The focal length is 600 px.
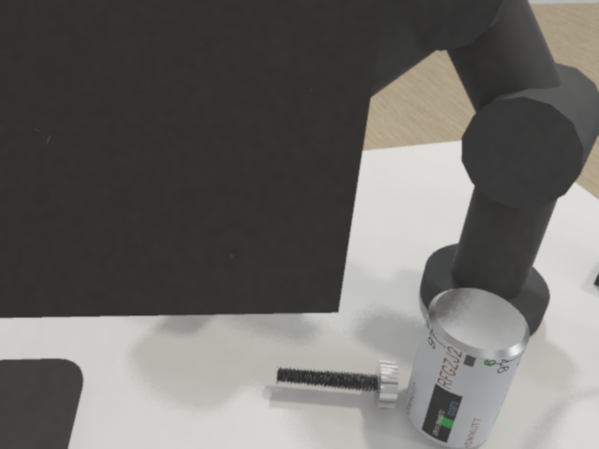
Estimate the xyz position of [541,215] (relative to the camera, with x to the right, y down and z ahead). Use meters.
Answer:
(0.211, -0.008, 0.527)

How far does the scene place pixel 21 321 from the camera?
21.96 inches

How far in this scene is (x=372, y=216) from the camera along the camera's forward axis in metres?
0.75

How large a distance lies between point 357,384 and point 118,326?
228 mm

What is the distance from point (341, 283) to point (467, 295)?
0.439 ft

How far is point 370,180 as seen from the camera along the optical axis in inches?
32.39

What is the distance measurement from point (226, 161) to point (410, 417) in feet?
0.94

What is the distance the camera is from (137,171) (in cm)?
32.1

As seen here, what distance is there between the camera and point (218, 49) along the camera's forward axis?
0.946 ft

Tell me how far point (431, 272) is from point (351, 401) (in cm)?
16.6

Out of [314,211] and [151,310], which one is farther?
[151,310]

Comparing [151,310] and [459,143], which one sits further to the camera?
[459,143]

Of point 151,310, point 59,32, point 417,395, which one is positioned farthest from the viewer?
point 417,395

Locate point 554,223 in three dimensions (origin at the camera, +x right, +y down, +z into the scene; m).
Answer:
(0.324, -0.002, 0.767)

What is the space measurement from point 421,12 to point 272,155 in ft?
0.73

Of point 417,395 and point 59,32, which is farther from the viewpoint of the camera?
point 417,395

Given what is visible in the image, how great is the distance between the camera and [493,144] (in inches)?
19.21

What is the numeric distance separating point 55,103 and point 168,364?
29.6 cm

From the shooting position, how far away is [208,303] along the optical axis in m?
0.38

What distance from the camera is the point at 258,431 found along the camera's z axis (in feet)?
1.57

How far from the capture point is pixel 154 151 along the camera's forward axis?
31.6cm

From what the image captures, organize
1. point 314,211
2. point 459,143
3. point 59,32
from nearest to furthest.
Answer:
point 59,32 < point 314,211 < point 459,143

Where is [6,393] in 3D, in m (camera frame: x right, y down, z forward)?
(-0.233, 0.134, 0.479)
